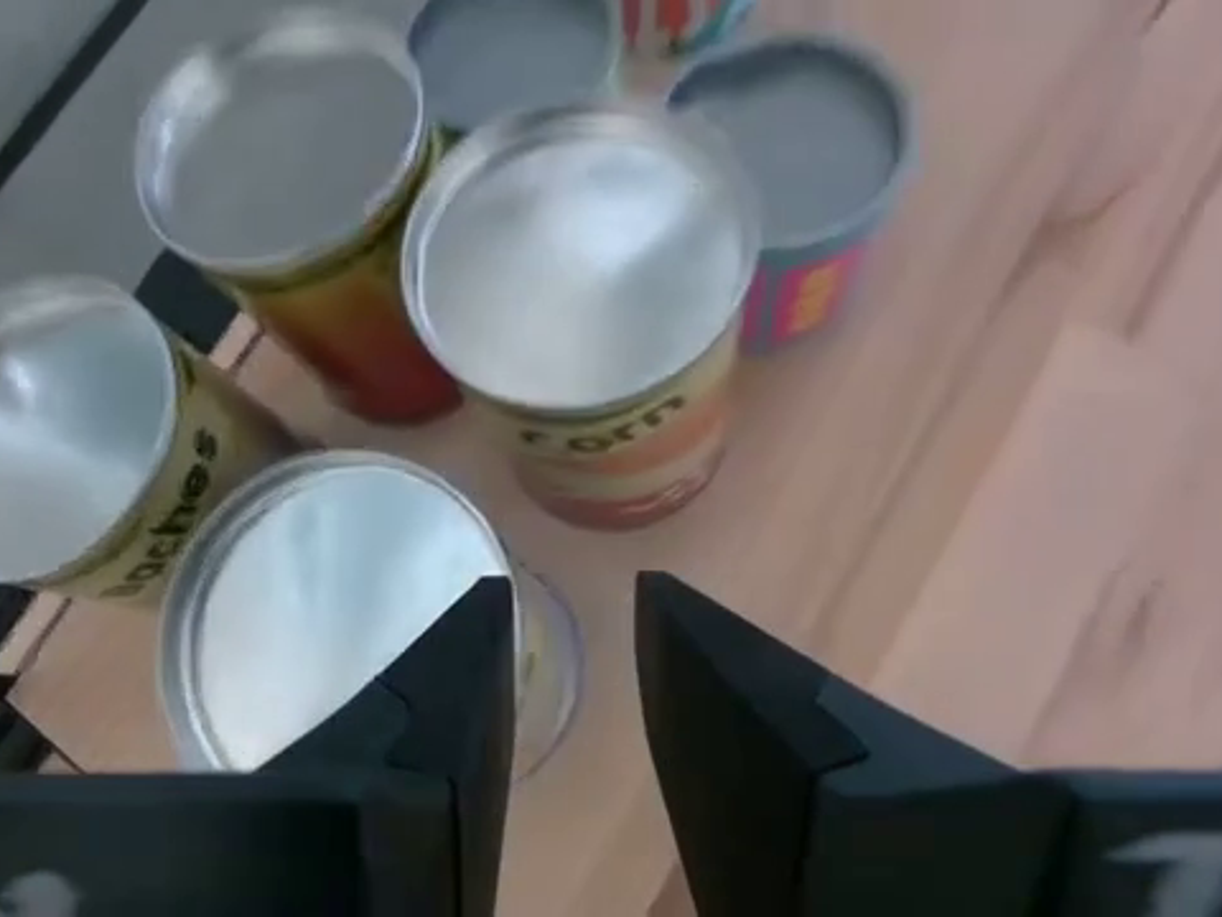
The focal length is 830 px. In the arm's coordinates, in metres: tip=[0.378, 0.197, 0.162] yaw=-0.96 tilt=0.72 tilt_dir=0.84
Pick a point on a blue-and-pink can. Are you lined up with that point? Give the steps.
Blue-and-pink can: pixel (790, 166)
Going straight down, the gripper lands at: (589, 638)
Gap right in the image: about 0.049 m
Gap up in the image: about 0.116 m
Image right, in the arm's axes = (cos(yaw), sin(yaw)) = (cos(-0.96), sin(-0.96)) = (0.574, -0.819)
Image up, in the arm's axes = (-sin(yaw), cos(yaw)) = (0.819, 0.574)
Move = gap right * image right + gap up * image up = 0.049 * (0.574, -0.819) + 0.116 * (0.819, 0.574) = (0.123, 0.026) m
New position = tip + move = (0.378, 0.197) + (0.123, 0.026) = (0.501, 0.223) m
Distance to move = sqrt(0.123^2 + 0.026^2) = 0.126 m
Lined up (within 0.02 m)? 0.126 >= 0.02, so no
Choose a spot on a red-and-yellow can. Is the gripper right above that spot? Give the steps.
Red-and-yellow can: pixel (283, 189)
Going straight down, the gripper lands at: (589, 638)
Gap right in the image: about -0.060 m
Gap up in the image: about 0.094 m
Image right, in the arm's axes = (cos(yaw), sin(yaw)) = (cos(-0.96), sin(-0.96)) = (0.574, -0.819)
Image up, in the arm's axes = (-sin(yaw), cos(yaw)) = (0.819, 0.574)
Move = gap right * image right + gap up * image up = -0.060 * (0.574, -0.819) + 0.094 * (0.819, 0.574) = (0.043, 0.103) m
New position = tip + move = (0.378, 0.197) + (0.043, 0.103) = (0.421, 0.300) m
Distance to move = sqrt(0.043^2 + 0.103^2) = 0.112 m
Lined up (within 0.02 m)? 0.112 >= 0.02, so no
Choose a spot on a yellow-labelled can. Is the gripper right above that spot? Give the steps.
Yellow-labelled can: pixel (42, 447)
Going straight down, the gripper lands at: (589, 638)
Gap right in the image: about -0.112 m
Gap up in the image: about 0.043 m
Image right, in the arm's axes = (cos(yaw), sin(yaw)) = (cos(-0.96), sin(-0.96)) = (0.574, -0.819)
Image up, in the arm's axes = (-sin(yaw), cos(yaw)) = (0.819, 0.574)
Move = gap right * image right + gap up * image up = -0.112 * (0.574, -0.819) + 0.043 * (0.819, 0.574) = (-0.029, 0.116) m
New position = tip + move = (0.378, 0.197) + (-0.029, 0.116) = (0.349, 0.313) m
Distance to move = sqrt((-0.029)^2 + 0.116^2) = 0.120 m
Lined up (within 0.02 m)? 0.120 >= 0.02, so no
